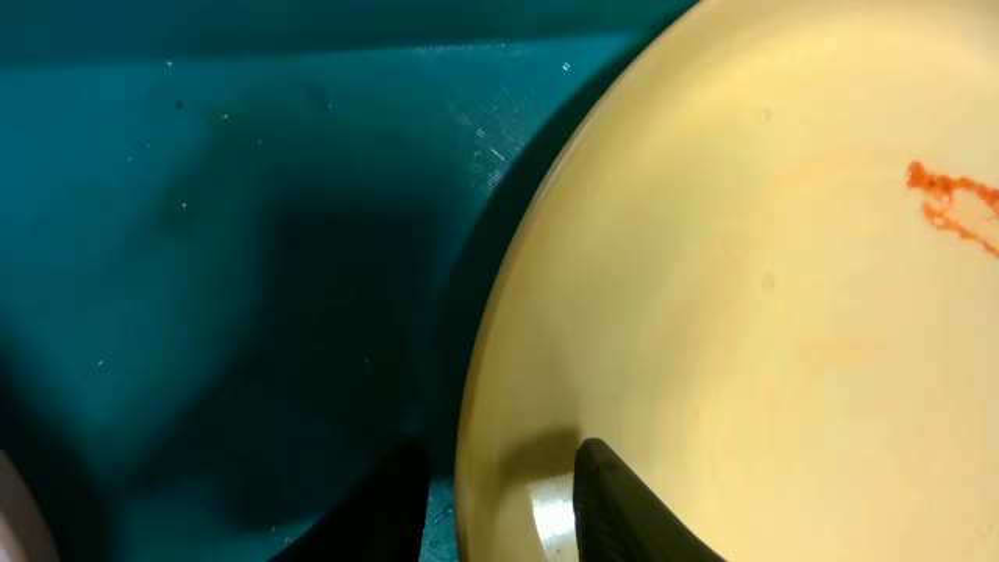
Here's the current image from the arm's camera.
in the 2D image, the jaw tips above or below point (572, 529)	Above.
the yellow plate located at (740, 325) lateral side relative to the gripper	Right.
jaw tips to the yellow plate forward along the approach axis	2 centimetres.
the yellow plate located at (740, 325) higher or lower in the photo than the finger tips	Higher.
